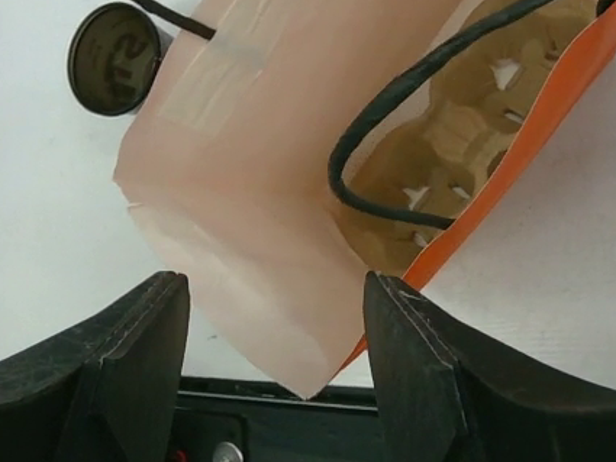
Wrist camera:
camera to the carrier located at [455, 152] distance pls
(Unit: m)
0.377 metres
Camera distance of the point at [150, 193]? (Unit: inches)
8.7 inches
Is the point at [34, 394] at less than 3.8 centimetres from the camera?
no
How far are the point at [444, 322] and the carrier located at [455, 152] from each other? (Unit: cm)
28.7 centimetres
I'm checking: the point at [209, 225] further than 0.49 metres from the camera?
no
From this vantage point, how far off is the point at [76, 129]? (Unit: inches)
22.2 inches
